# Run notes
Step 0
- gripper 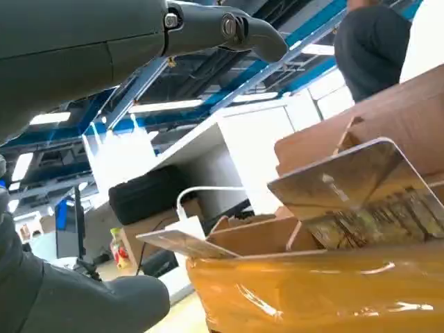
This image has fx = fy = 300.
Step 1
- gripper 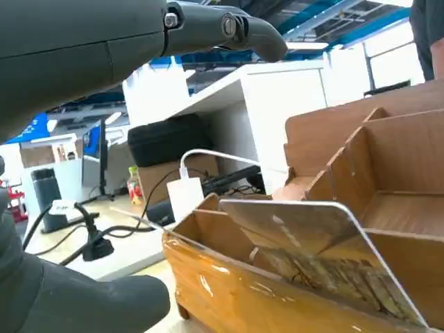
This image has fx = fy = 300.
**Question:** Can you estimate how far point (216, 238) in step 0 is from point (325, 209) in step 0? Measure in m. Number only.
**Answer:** 0.144

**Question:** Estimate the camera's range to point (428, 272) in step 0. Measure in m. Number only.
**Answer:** 0.107

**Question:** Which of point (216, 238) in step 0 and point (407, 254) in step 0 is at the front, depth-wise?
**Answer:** point (407, 254) in step 0

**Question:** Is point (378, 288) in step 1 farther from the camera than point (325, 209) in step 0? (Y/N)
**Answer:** N

